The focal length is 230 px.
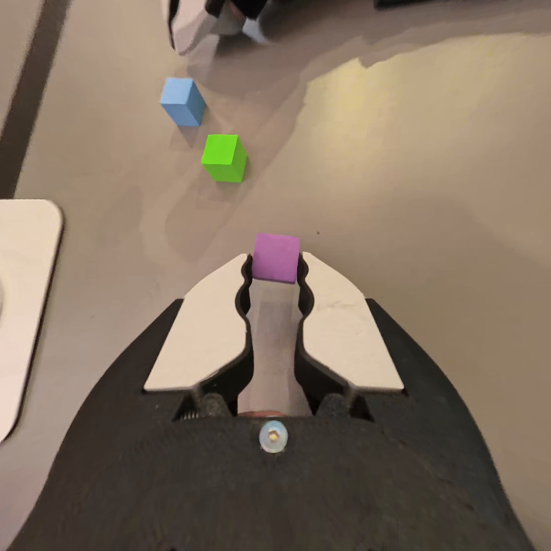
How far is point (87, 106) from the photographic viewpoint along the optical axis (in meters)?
0.245

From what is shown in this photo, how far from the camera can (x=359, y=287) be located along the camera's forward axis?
170mm

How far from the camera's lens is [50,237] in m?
0.221

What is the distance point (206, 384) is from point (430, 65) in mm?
276

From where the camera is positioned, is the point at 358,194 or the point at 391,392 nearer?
the point at 391,392

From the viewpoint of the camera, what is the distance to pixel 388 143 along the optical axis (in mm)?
184

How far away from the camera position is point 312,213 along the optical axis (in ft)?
0.608

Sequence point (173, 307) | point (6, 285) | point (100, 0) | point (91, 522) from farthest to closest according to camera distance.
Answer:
point (100, 0) → point (6, 285) → point (173, 307) → point (91, 522)

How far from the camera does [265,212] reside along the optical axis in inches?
7.58

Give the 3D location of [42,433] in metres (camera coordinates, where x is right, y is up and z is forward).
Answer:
(-0.196, -0.133, 0.194)

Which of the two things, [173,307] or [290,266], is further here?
[290,266]

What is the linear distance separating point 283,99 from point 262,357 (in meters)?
0.221

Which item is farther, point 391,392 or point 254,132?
point 254,132

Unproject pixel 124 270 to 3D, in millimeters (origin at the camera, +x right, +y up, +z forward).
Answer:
(-135, 4, 206)

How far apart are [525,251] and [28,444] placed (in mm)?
409

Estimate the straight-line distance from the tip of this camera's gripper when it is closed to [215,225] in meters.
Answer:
0.082

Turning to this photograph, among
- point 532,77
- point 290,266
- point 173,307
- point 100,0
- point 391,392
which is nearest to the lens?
point 391,392

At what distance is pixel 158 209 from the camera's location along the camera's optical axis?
0.691ft

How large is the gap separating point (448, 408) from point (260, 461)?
4.8 cm

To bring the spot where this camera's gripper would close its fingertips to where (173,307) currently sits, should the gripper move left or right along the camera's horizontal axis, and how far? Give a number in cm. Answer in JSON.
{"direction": "left", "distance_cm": 3.9}

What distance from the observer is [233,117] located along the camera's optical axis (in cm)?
21.2

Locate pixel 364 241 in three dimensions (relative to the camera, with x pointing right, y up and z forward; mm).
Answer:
(67, 26, 175)

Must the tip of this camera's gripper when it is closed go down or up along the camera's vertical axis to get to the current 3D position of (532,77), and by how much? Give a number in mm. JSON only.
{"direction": "up", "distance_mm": 137}

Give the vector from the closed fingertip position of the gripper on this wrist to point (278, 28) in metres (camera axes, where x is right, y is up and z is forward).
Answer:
(0.003, 0.223, 0.076)

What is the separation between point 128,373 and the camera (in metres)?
0.065

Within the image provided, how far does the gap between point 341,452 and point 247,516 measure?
2.0 cm

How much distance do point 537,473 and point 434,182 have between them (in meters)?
0.192
